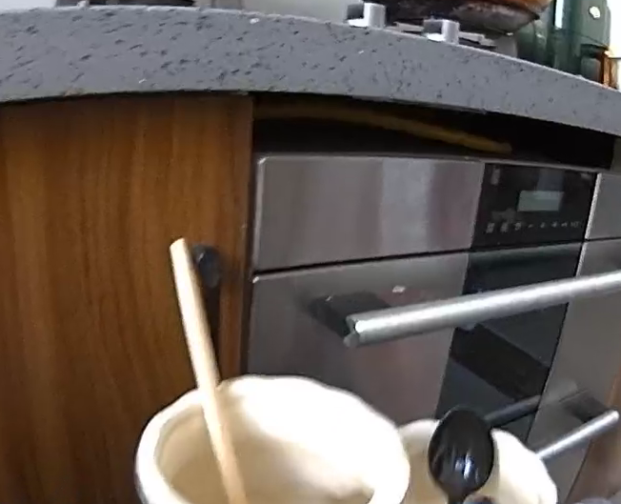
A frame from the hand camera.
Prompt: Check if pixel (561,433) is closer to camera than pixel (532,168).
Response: nope

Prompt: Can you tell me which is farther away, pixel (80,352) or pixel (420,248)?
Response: pixel (420,248)

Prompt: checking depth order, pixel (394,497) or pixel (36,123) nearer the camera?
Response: pixel (394,497)

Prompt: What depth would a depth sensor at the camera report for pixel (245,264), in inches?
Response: about 14.5 inches

